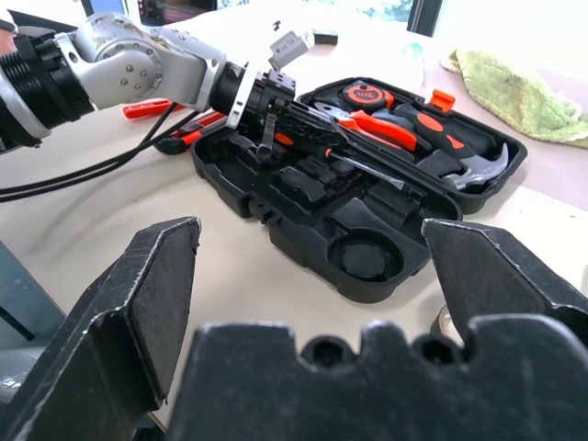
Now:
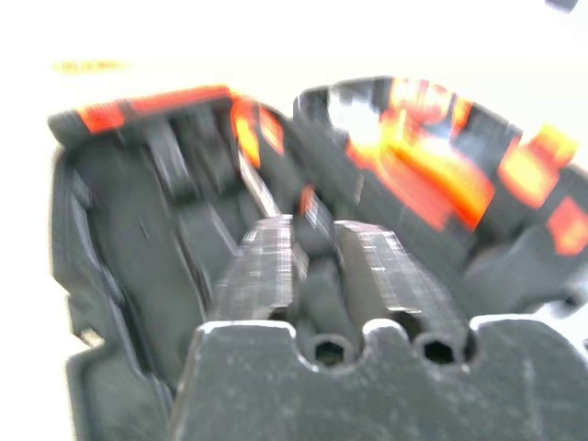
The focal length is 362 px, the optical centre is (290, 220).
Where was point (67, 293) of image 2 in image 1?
[234, 213]
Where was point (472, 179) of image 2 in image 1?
[403, 124]
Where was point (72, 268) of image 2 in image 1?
[230, 201]
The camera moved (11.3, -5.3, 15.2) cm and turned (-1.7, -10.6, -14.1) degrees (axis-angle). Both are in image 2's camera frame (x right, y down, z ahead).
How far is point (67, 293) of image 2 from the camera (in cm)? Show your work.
Match in image 1: (234, 213)
Lens distortion: small
Corrected for the turn = (234, 213) rotated by (1.7, 10.6, 14.1) degrees = (305, 197)
Disparity in x = 305 - 67 = 238 px
Pixels from centre = 305 - 290 = 15 px
Depth = (focal length * move right - pixels from centre * move ahead) / disparity = (362 * 11.3 - 15 * 15.2) / 238 = (4090.6 - 228) / 238 = 3862.6 / 238 = 16.2 cm
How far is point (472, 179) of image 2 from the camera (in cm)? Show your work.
Match in image 1: (403, 124)
Lens distortion: small
Corrected for the turn = (403, 124) rotated by (1.7, 10.6, 14.1) degrees = (507, 146)
Disparity in x = 507 - 472 = 35 px
Pixels from centre = 507 - 290 = 217 px
Depth = (focal length * move right - pixels from centre * move ahead) / disparity = (362 * 11.3 - 217 * 15.2) / 35 = (4090.6 - 3298.4) / 35 = 792.2 / 35 = 22.6 cm
